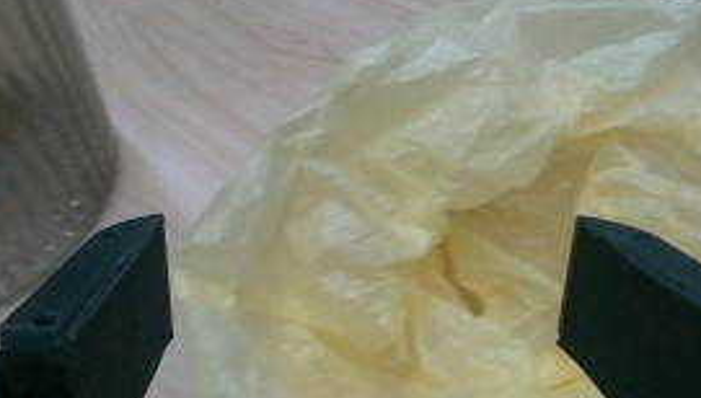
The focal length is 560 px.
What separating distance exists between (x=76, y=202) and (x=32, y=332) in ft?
0.75

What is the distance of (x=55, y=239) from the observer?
265 millimetres

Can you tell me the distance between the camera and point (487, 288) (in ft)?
0.77

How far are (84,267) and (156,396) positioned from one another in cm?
17.9

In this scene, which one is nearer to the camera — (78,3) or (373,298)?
(373,298)

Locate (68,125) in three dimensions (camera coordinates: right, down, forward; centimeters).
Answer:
(-12.6, -3.3, 24.3)

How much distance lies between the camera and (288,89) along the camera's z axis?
33.5 cm

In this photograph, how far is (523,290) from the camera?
23.1 centimetres

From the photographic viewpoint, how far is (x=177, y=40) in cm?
35.9

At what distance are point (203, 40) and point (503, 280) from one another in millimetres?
243

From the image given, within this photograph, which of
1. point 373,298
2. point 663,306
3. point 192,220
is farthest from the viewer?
point 192,220

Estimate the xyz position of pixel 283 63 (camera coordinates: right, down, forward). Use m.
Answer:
(-0.042, -0.084, 0.347)

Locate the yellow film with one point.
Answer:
[417, 290]

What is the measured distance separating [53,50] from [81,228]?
9.4 cm

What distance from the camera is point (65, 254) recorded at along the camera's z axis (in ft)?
0.90

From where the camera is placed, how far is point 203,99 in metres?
0.33

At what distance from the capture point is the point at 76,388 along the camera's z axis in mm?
63

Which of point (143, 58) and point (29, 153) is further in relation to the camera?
point (143, 58)
